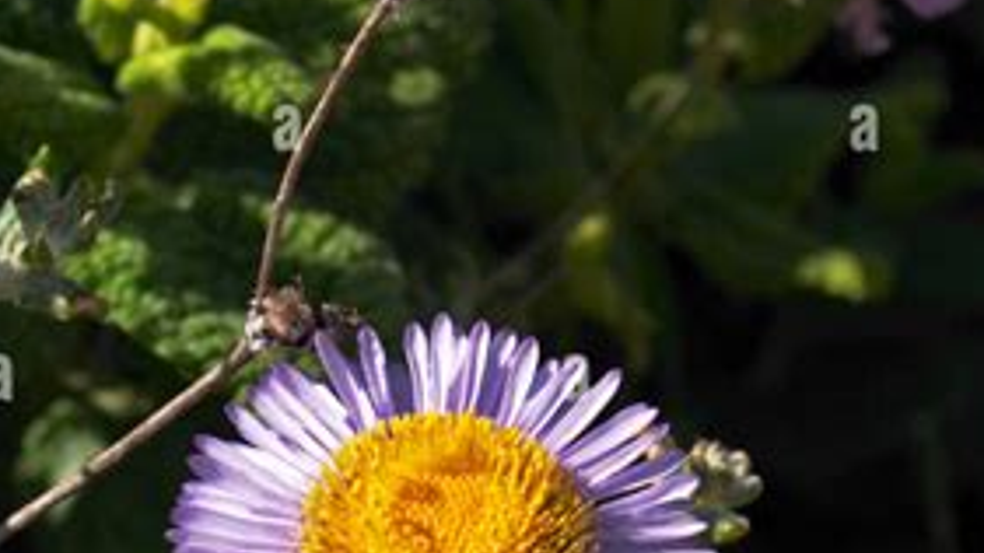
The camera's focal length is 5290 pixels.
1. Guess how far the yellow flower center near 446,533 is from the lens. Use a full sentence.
The picture puts the yellow flower center near 446,533 at a depth of 40 centimeters.
